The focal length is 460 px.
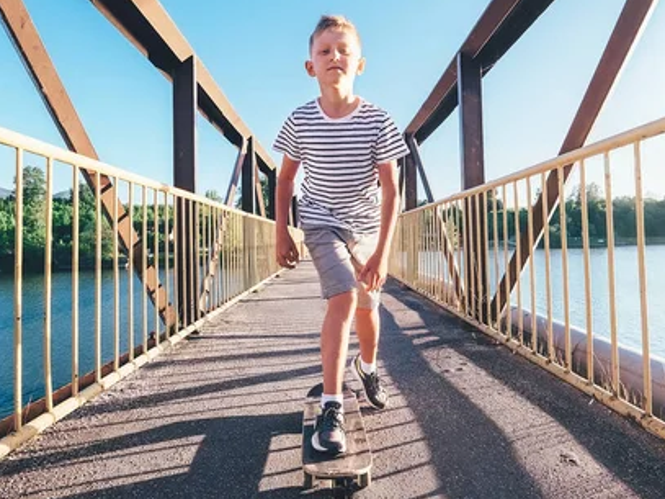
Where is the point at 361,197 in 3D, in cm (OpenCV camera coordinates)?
(12, -20, 178)

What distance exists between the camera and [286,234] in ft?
5.89

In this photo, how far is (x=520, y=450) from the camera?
1.34 metres

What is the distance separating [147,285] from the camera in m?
3.06

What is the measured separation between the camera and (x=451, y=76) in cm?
461

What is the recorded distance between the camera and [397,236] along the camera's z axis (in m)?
6.71

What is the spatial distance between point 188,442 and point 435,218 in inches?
133

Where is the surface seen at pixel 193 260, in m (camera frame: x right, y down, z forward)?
(-1.03, 0.08, 3.46)

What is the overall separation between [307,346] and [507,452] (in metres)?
1.51

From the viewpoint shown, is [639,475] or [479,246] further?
[479,246]

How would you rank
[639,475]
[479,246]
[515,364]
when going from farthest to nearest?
[479,246], [515,364], [639,475]

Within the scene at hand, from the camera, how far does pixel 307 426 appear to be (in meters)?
1.43

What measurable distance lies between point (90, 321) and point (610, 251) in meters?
5.61

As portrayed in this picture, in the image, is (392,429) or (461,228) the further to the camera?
(461,228)

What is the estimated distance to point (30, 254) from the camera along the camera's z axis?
3.71 metres

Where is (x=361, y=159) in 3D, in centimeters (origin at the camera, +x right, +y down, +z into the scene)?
(11, -34, 172)

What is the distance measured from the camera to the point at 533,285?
2.55 metres

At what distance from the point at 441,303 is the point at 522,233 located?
125 centimetres

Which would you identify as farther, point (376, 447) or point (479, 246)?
point (479, 246)

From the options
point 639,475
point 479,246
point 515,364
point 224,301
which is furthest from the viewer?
point 224,301

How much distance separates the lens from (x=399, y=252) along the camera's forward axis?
21.6 ft

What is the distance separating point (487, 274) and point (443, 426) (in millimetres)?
2200

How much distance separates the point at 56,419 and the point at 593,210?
3811 mm
